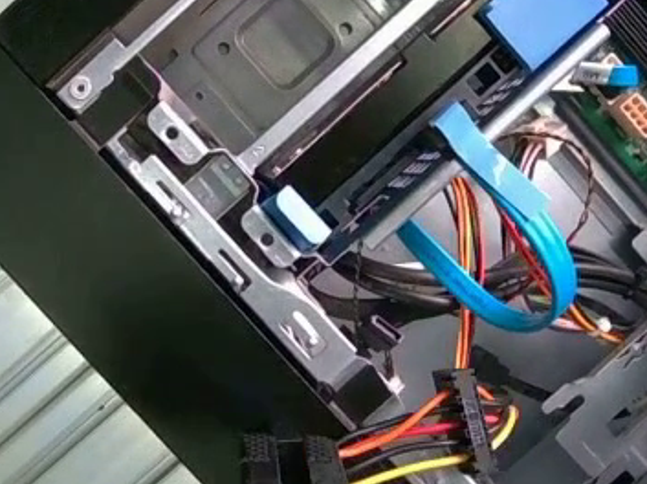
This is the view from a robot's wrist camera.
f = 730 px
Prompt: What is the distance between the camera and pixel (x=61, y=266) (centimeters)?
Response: About 16.4 cm.

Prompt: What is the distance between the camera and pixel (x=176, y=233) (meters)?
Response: Close to 0.170 m.

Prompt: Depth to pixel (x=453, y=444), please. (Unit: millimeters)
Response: Looks like 180 mm.

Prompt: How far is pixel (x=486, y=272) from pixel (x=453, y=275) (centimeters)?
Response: Roughly 5.8 cm in a straight line.

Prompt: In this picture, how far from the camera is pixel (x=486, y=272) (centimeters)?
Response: Pixel (x=486, y=272) sits about 28.8 cm away.

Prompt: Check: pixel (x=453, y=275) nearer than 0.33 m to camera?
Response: yes

